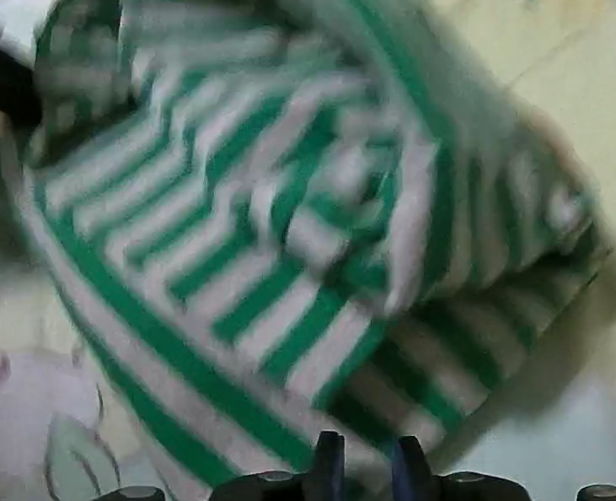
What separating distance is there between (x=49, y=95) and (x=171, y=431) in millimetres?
168

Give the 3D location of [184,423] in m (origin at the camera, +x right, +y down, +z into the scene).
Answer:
(-0.037, 0.050, 0.178)

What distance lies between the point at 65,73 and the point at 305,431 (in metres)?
0.191

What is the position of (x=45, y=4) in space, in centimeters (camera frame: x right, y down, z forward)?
(-21.7, -20.1, 45.4)

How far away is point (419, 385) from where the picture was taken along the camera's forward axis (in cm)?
18.8

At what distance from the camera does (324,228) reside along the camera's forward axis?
6.77 inches

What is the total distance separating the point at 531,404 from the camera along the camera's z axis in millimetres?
195

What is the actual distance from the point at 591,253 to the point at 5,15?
47.5 cm

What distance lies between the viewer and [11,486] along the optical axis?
0.625ft

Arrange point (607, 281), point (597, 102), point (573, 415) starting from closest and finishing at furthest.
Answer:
point (573, 415) < point (607, 281) < point (597, 102)

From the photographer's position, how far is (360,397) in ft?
0.599

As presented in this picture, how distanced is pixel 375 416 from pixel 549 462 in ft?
0.194

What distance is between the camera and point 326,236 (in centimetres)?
17.1

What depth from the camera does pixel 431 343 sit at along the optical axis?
0.191 metres

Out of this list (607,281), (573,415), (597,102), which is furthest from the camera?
(597,102)

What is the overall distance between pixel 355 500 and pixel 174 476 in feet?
0.184

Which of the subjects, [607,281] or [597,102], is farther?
[597,102]

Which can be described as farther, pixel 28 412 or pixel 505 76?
pixel 505 76

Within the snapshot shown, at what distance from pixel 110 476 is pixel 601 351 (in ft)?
0.578

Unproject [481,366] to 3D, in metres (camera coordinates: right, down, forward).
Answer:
(0.056, 0.037, 0.195)

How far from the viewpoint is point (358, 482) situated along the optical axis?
0.177 metres

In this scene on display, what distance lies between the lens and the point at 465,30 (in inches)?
14.42
